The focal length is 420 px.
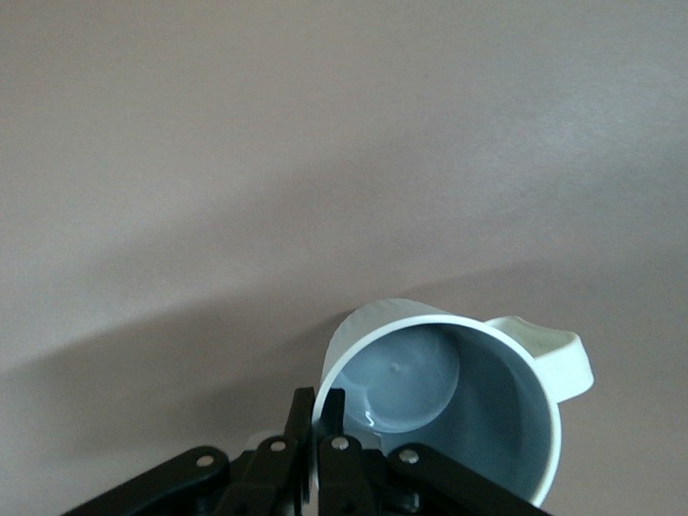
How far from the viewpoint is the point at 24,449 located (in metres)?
0.307

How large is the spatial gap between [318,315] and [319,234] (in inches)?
2.07

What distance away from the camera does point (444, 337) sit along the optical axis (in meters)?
0.217

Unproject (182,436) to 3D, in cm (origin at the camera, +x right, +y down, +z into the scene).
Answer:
(-11.6, 12.5, 29.0)

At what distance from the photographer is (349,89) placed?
26.3 cm

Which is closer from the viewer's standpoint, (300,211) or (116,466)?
(300,211)

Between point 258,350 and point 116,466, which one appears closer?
point 258,350

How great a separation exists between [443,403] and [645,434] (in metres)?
0.140

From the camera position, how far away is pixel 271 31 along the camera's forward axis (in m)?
0.266

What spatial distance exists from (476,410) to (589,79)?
203mm

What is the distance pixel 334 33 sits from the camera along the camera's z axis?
0.262m

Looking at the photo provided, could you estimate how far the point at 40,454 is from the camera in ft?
1.004

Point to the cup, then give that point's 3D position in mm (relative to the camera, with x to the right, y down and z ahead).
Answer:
(440, 403), at (49, 75, 216)

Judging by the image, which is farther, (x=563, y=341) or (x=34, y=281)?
(x=34, y=281)

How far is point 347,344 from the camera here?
0.150 m

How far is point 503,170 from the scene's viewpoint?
254 mm

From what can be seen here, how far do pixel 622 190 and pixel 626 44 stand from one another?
8.5 centimetres

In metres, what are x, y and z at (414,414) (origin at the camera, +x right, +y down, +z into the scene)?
(0.035, 0.081, 0.217)
